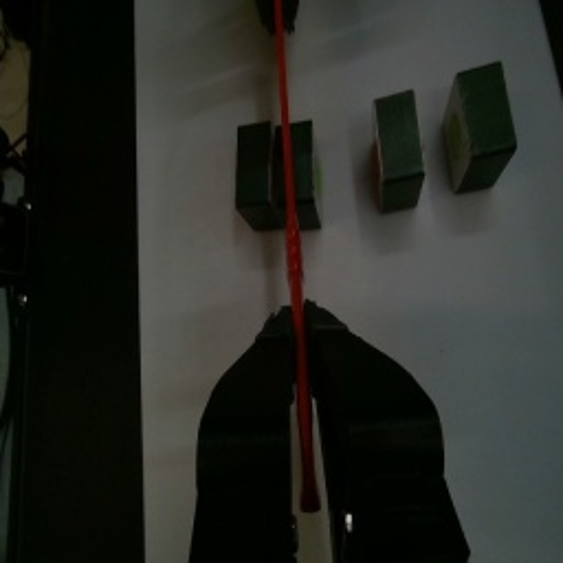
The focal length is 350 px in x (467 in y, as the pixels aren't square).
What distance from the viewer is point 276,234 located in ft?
0.784

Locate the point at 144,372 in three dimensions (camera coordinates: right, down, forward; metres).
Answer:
(-0.098, 0.049, 0.243)

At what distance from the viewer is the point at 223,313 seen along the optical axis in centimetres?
23.8

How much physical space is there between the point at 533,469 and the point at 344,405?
16.7 centimetres

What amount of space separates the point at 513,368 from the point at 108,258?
0.279m

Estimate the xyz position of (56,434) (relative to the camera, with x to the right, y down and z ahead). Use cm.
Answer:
(-16.6, 8.5, 24.9)

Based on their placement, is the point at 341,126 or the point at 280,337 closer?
the point at 280,337

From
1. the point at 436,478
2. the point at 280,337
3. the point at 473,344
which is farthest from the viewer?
the point at 473,344

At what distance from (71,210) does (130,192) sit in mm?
56

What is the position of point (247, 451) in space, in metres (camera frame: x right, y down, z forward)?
(-0.008, 0.027, 0.072)

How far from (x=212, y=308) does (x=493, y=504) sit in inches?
7.37

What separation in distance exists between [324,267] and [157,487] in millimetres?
155

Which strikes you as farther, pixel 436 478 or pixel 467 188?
pixel 467 188

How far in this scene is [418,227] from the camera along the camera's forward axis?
21.8cm

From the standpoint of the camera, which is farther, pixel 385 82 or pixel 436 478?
pixel 385 82

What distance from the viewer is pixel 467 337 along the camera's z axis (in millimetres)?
200

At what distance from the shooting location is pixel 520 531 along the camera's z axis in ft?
0.585

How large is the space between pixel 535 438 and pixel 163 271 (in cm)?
24.4

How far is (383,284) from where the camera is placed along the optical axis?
0.710 feet

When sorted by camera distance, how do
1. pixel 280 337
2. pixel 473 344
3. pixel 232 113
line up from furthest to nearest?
pixel 232 113 > pixel 473 344 > pixel 280 337

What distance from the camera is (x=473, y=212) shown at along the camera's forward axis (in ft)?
0.695

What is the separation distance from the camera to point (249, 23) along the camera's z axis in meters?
0.277

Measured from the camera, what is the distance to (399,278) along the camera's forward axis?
0.215m
